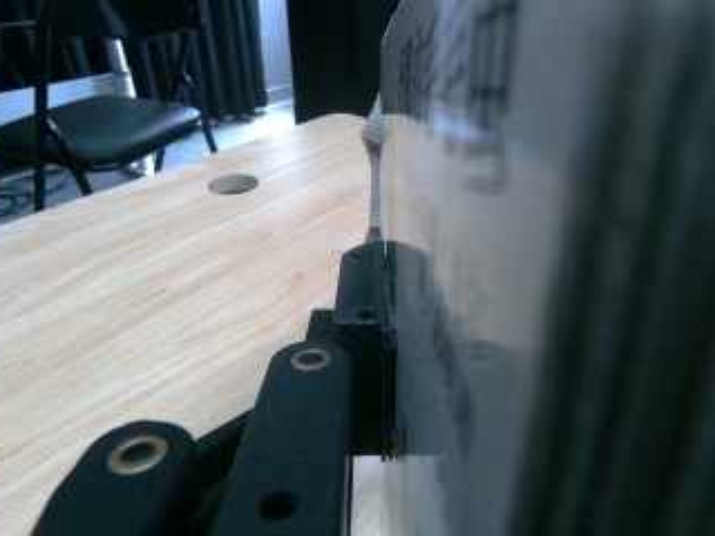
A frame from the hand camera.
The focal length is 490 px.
Q: Is the spot at pixel 130,266 more distant from the camera than 20 inches? Answer yes or no.
A: No.
Q: Estimate how far from the lens the spot at pixel 144,371 is. Write numbers in words.
A: Eleven inches.
Q: What is the depth value of the spot at pixel 14,409? Write numbers in words.
A: Ten inches.
